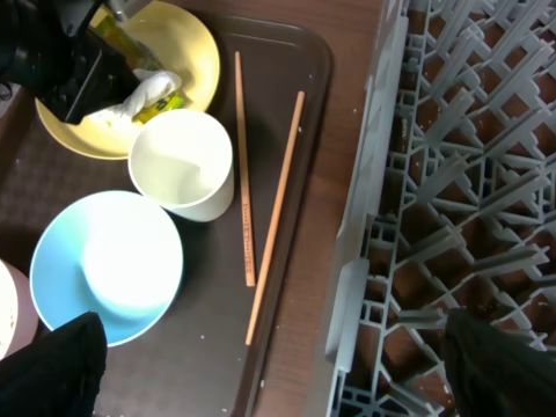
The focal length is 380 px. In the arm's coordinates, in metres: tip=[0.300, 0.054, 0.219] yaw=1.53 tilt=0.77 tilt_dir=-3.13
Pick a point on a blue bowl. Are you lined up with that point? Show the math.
Blue bowl: at (114, 216)
Going straight down, the gripper lands at: (281, 341)
Error right in the image ≈ -0.142 m
Error up in the image ≈ 0.101 m
Image right, in the arm's axes = (cos(yaw), sin(yaw)) = (cos(1.53), sin(1.53)) = (0.041, 0.999)
Image up, in the arm's axes = (-sin(yaw), cos(yaw)) = (-0.999, 0.041)
Move = error right * image right + error up * image up = -0.142 * (0.041, 0.999) + 0.101 * (-0.999, 0.041) = (-0.107, -0.138) m
Goal = tip + move = (0.300, 0.054) + (-0.107, -0.138) = (0.193, -0.084) m
Distance to move = sqrt((-0.107)^2 + (-0.138)^2) = 0.175 m
Lined up (within 0.02 m)? 0.175 >= 0.02, so no
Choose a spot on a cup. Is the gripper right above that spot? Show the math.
Cup: at (181, 155)
Going straight down, the gripper lands at: (281, 341)
Error right in the image ≈ -0.085 m
Error up in the image ≈ 0.153 m
Image right, in the arm's axes = (cos(yaw), sin(yaw)) = (cos(1.53), sin(1.53)) = (0.041, 0.999)
Image up, in the arm's axes = (-sin(yaw), cos(yaw)) = (-0.999, 0.041)
Move = error right * image right + error up * image up = -0.085 * (0.041, 0.999) + 0.153 * (-0.999, 0.041) = (-0.156, -0.079) m
Goal = tip + move = (0.300, 0.054) + (-0.156, -0.079) = (0.144, -0.025) m
Distance to move = sqrt((-0.156)^2 + (-0.079)^2) = 0.175 m
Lined up (within 0.02 m)? 0.175 >= 0.02, so no
